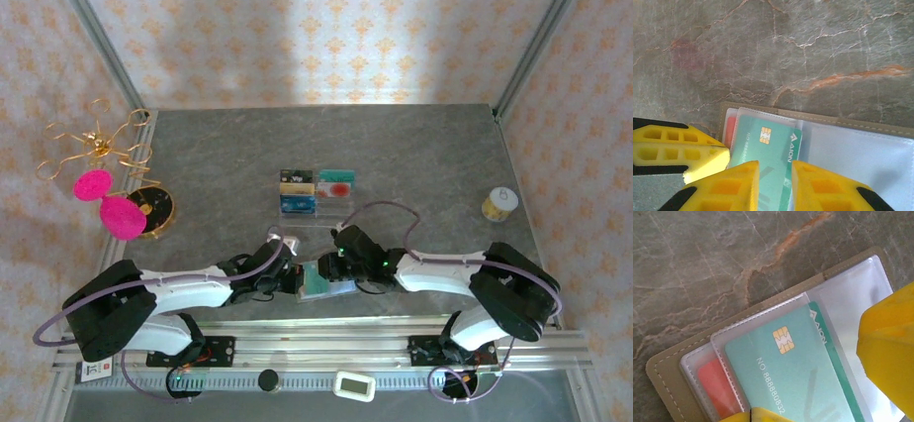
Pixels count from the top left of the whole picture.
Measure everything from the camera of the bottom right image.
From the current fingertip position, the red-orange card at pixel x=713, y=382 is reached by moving 0.7 in to the left, 0.6 in up and 0.2 in forward.
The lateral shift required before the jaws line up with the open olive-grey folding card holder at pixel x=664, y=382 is 1.4 in to the left.
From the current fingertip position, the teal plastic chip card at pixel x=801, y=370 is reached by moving 0.9 in to the right, 0.4 in up and 0.8 in forward.
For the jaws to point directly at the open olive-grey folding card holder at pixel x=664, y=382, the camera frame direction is up.
